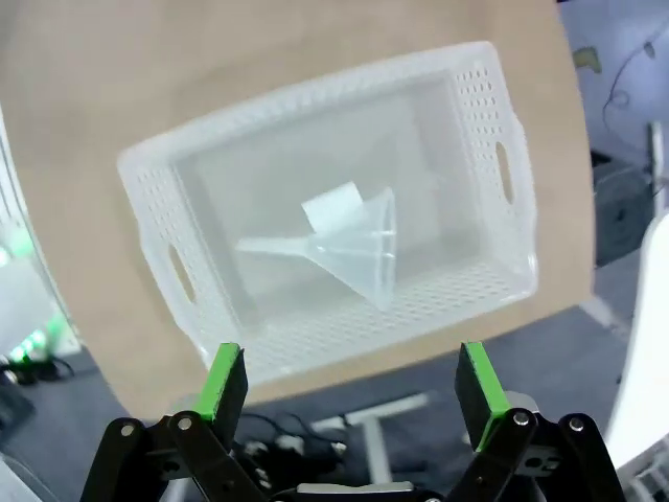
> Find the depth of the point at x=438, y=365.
58.0 in
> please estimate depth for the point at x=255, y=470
50.7 in
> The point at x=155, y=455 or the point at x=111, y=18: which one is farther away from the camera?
the point at x=111, y=18
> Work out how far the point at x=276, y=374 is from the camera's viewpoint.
11.8 in
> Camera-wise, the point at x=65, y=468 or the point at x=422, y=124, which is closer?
the point at x=422, y=124
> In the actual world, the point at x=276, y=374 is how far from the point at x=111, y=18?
14.2 in
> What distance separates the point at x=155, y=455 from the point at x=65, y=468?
97.1 in
